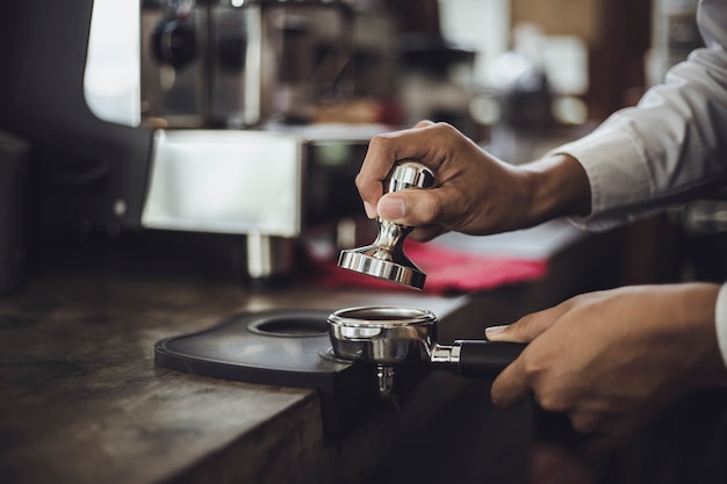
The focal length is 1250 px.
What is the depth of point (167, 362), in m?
0.771
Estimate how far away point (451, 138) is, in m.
0.870
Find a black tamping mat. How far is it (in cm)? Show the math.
Position in the image: (280, 361)
Edges: (157, 342), (384, 403)
Size in the image = sqrt((384 - 157)^2 + (403 - 342)^2) = 235 px
Real size: about 14.4 cm
Depth = focal length * real size / size in the image = 1250 * 14.4 / 235 = 76.6 cm
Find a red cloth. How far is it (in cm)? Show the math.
Position in the image: (443, 272)
Edges: (312, 274), (545, 267)
Size in the image = sqrt((545 - 312)^2 + (274 - 267)^2) = 233 px
Real size: about 21.3 cm
Depth = focal length * real size / size in the image = 1250 * 21.3 / 233 = 114.3 cm
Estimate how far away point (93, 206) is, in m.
1.052
